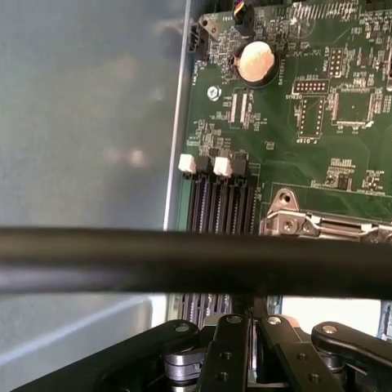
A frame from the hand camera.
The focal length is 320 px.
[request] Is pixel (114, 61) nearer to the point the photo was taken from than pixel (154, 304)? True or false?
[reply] true
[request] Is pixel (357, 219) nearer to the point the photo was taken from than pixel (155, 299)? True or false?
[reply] true
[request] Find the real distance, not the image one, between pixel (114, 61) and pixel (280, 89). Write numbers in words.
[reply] seventy-nine millimetres
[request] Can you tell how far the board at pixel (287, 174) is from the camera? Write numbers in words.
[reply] one hundred fifty-eight millimetres
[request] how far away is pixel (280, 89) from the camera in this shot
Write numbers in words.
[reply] one hundred fifty-nine millimetres
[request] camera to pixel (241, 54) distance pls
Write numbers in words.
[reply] one hundred sixty-three millimetres
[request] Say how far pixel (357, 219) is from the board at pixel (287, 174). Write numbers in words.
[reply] thirty-nine millimetres
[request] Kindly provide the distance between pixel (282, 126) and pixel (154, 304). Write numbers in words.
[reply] one hundred twenty-three millimetres
